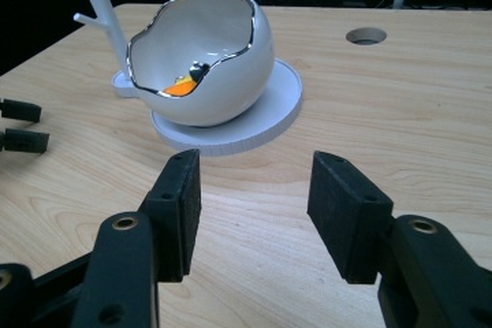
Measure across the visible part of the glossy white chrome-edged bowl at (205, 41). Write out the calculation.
Real size ≈ 13.4 cm
Edge pixels: (129, 63), (272, 63)
Size in pixels = 272 - 129 = 143 px
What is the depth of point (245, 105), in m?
0.261
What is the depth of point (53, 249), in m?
0.245
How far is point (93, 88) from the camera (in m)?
0.420
